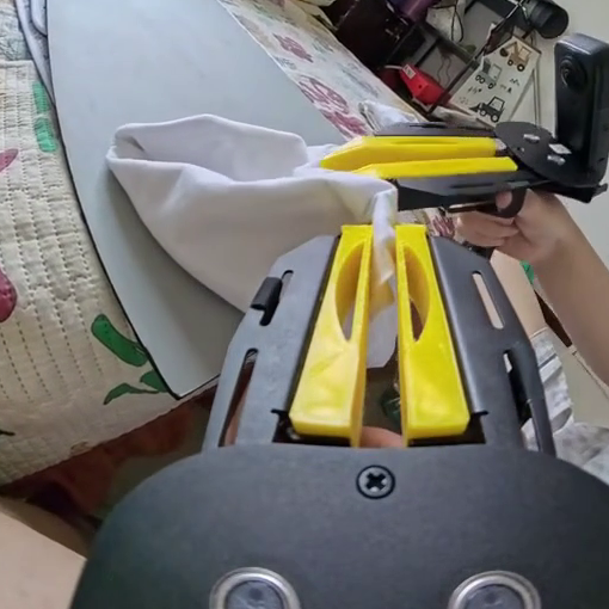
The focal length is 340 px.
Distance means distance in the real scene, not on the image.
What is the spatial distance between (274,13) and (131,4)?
128.9 cm

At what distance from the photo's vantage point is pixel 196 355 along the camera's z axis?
35.4cm

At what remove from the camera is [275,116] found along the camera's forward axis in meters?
0.71

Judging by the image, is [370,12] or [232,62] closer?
[232,62]

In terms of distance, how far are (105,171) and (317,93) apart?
958 mm

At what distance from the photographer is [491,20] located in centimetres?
239.7

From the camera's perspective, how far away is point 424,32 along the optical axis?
9.590 ft

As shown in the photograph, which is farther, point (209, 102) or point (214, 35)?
point (214, 35)

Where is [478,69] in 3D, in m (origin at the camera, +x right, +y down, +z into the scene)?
(1.755, -2.414, 2.581)

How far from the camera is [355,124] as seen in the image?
1.10 m

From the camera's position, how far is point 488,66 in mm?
2619

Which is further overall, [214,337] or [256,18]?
[256,18]

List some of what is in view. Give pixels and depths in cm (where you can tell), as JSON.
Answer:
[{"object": "grey board", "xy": [136, 51], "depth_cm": 53.7}, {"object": "white short sleeve", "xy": [220, 195]}]

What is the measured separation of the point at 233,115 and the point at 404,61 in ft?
13.01

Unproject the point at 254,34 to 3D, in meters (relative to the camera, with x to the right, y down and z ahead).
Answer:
(-0.267, -1.069, 1.088)

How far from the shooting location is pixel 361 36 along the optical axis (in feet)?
8.75

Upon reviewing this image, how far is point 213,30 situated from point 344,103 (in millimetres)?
600

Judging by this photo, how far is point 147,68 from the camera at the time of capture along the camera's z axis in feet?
1.75
